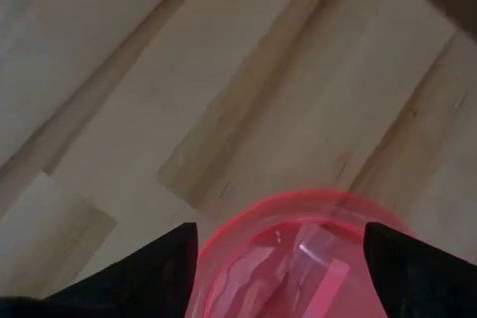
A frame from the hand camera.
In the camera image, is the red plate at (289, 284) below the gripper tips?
yes
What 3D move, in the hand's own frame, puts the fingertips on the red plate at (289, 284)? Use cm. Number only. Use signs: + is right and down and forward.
(+1, +6, +6)
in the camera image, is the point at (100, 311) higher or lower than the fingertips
lower
